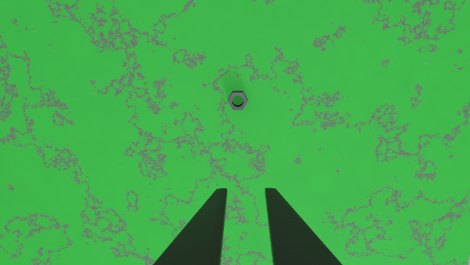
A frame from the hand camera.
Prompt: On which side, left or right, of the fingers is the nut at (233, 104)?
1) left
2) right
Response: 1) left

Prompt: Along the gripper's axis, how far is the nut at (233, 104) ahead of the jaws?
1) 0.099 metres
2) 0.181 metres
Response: 2) 0.181 metres

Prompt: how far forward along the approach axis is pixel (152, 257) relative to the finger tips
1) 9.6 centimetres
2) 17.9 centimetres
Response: 2) 17.9 centimetres

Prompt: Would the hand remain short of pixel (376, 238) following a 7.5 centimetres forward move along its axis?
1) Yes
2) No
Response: 1) Yes

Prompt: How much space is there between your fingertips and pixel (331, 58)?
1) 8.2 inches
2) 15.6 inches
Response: 1) 8.2 inches

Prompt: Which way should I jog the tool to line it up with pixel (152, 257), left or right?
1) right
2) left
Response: 2) left

